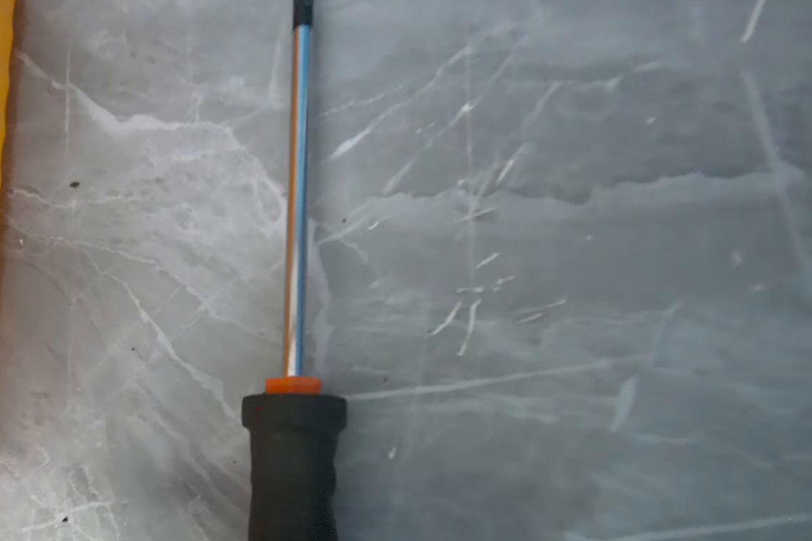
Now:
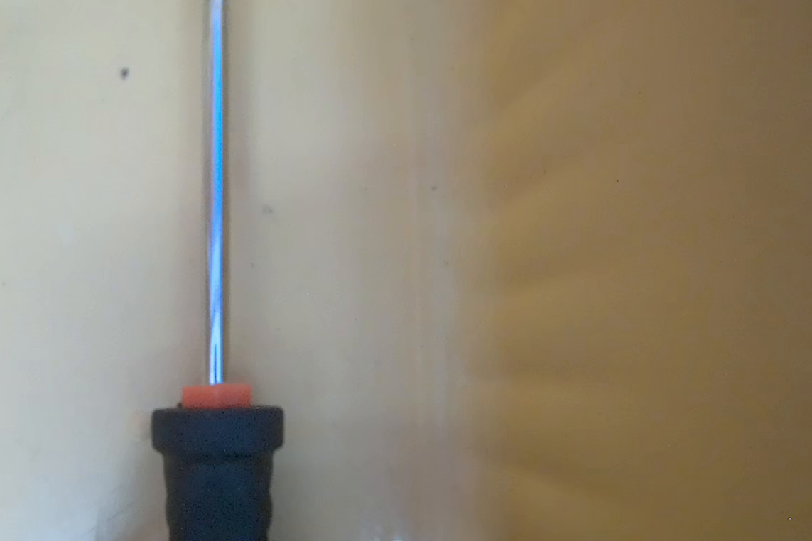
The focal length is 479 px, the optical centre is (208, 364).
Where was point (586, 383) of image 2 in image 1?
out of view
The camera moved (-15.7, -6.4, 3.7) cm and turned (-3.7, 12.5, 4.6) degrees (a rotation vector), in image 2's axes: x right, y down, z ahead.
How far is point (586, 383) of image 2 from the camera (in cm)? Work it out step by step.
In image 1: out of view, so can't triangulate
Depth ≈ 7.4 cm
